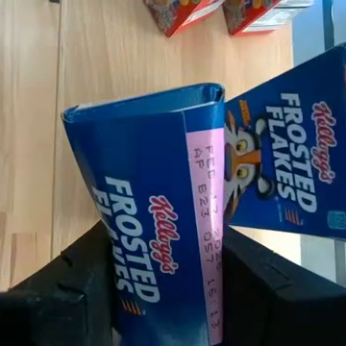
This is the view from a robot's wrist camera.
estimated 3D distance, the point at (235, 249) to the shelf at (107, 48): 7 inches
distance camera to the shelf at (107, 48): 8 inches
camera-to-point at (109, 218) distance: 3 inches
